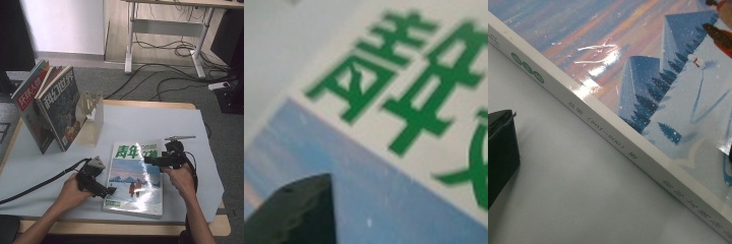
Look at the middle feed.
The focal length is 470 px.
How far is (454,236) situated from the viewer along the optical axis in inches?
5.62

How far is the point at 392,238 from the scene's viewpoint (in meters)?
0.155

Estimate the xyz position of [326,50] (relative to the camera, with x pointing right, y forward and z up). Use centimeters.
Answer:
(-1.7, 23.3, 3.3)

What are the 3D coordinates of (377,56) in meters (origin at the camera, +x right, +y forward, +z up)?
(0.006, 0.212, 0.028)

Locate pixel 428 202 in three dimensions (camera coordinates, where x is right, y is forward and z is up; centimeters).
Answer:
(2.1, 15.5, -2.7)

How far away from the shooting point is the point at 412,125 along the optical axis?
17.8 cm

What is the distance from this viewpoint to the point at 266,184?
20.0cm

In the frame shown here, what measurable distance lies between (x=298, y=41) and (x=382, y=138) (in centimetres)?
10.5

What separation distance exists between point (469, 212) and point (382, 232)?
3.2 centimetres

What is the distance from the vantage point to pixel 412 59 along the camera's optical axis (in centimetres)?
20.0

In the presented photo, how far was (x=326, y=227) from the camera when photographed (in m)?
0.093

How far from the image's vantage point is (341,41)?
0.232 metres

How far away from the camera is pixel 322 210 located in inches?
3.62

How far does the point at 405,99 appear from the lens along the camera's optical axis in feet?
0.617

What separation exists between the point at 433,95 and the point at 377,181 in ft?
0.131
